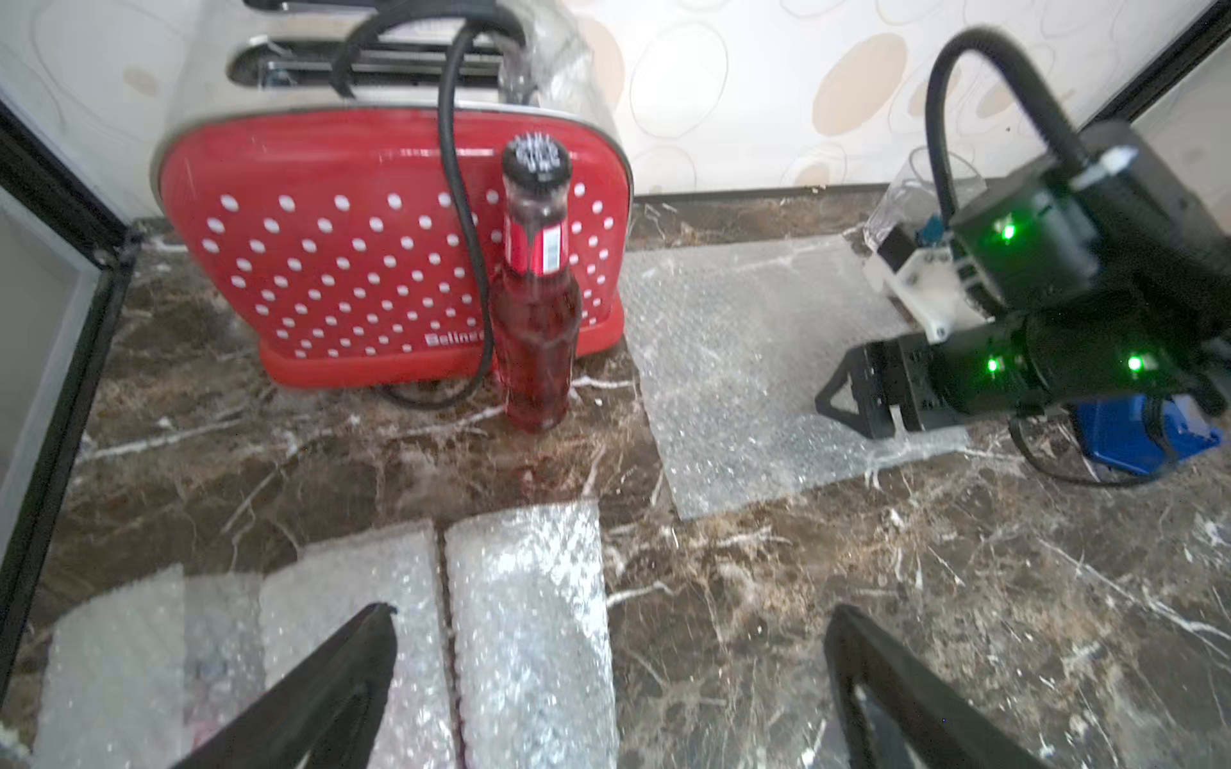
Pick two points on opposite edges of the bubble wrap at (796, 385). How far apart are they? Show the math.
Actual span ≈ 25.7 cm
Edges: (757, 242), (823, 484)
Span in the image = √((823 − 757)² + (484 − 242)²) = 251 px
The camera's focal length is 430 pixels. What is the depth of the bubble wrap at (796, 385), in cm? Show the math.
Depth = focal length × actual span ÷ span in the image = 430 × 25.7 ÷ 251 = 44.0 cm
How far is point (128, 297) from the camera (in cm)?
34.9
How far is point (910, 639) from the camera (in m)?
0.315
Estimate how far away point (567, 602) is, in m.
0.249
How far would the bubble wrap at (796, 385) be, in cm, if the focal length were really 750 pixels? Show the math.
Depth = focal length × actual span ÷ span in the image = 750 × 25.7 ÷ 251 = 76.8 cm
